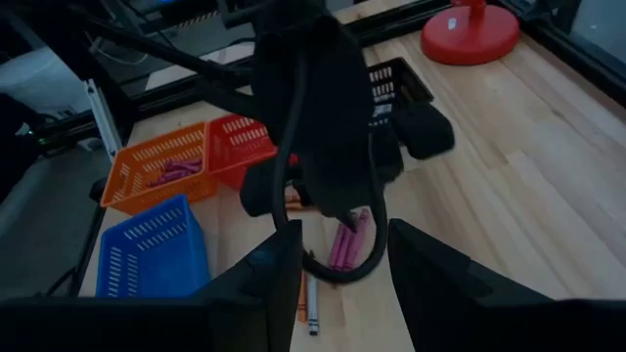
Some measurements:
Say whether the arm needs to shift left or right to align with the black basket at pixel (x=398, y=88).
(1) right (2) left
1

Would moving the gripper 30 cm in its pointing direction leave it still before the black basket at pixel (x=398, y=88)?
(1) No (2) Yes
2

